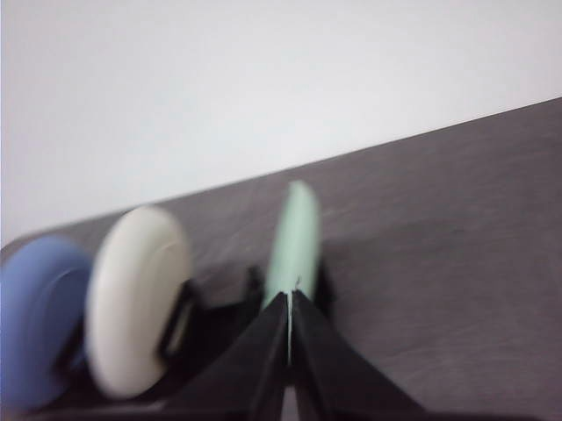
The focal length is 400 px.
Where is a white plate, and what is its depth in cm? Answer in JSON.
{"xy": [143, 260], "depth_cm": 38.7}
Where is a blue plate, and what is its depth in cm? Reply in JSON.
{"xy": [46, 276], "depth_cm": 43.1}
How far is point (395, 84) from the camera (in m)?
0.676
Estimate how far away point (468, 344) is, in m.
0.371
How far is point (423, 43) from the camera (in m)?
0.632
